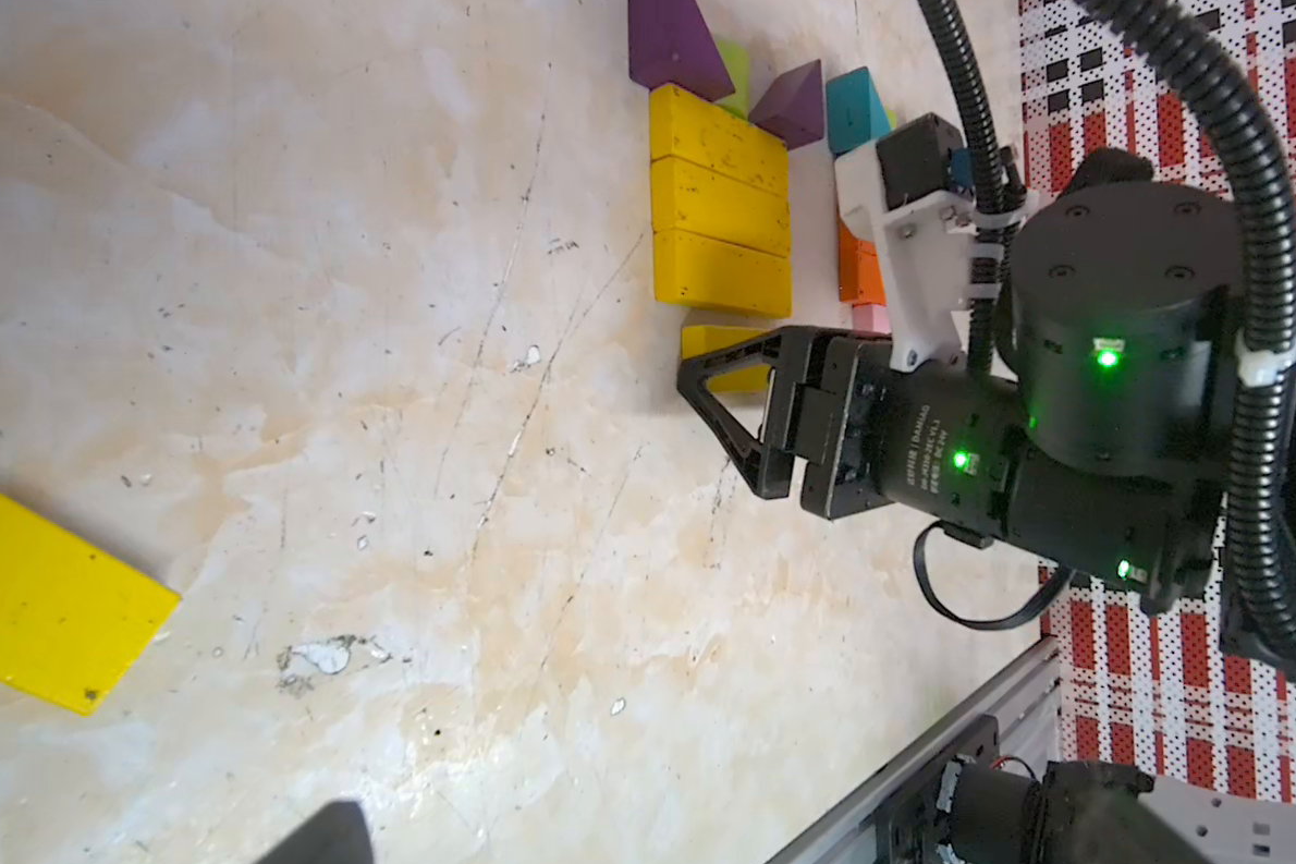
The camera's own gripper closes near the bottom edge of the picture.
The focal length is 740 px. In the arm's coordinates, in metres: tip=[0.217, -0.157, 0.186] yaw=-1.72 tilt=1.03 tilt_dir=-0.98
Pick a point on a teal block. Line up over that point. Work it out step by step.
Teal block: at (852, 107)
Going straight down, the gripper lands at: (246, 686)
Error right in the image ~ 0.287 m
Error up in the image ~ 0.278 m
Image right, in the arm's axes = (cos(yaw), sin(yaw)) = (cos(-1.72), sin(-1.72)) = (-0.149, -0.989)
Image up, in the arm's axes = (-sin(yaw), cos(yaw)) = (0.989, -0.149)
Move = error right * image right + error up * image up = 0.287 * (-0.149, -0.989) + 0.278 * (0.989, -0.149) = (0.232, -0.325) m
Goal = tip + move = (0.217, -0.157) + (0.232, -0.325) = (0.449, -0.482) m
Distance to move = sqrt(0.232**2 + (-0.325)**2) = 0.399 m
Already lined up (within 0.02 m)? 0.399 >= 0.02, so no
